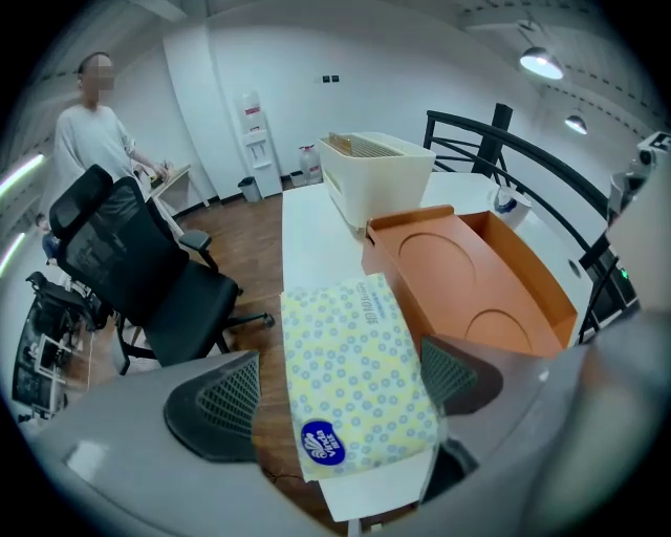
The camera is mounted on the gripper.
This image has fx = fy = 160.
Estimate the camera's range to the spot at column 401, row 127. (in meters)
1.86
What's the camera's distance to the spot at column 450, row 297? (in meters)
0.12
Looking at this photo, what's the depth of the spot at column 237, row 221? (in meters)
1.68
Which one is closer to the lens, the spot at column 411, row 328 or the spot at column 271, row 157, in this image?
spot at column 411, row 328
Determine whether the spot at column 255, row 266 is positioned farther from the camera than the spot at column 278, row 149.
no
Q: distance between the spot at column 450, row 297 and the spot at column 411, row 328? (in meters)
0.04
